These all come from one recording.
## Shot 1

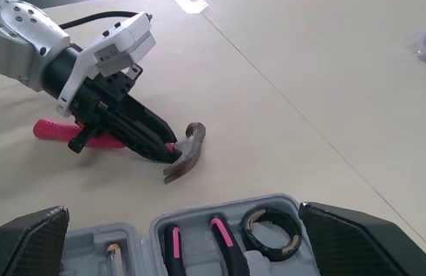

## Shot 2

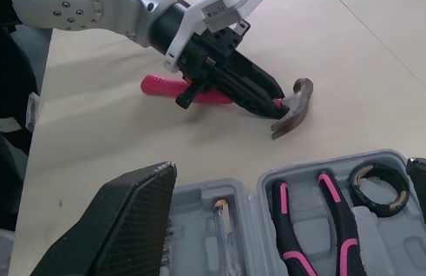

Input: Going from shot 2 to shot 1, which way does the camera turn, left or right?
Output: right
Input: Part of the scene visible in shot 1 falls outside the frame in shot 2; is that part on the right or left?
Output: right
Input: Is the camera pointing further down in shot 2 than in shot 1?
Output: yes
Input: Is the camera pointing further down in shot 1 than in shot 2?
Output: no
